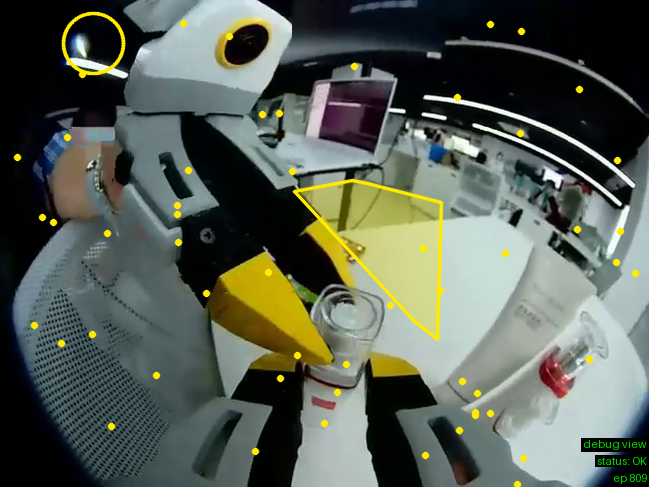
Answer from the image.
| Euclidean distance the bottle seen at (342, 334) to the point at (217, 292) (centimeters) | 4.6 |
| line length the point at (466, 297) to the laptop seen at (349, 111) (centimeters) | 57.0 |
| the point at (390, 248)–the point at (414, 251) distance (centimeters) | 5.2 |
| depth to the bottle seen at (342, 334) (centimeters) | 7.5 |
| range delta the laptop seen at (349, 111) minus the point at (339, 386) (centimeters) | 44.7 |
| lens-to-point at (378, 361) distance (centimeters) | 9.4 |
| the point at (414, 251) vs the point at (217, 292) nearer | point at (217, 292) |
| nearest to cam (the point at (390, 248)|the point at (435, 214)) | point at (390, 248) |
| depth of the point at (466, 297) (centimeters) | 32.5 |
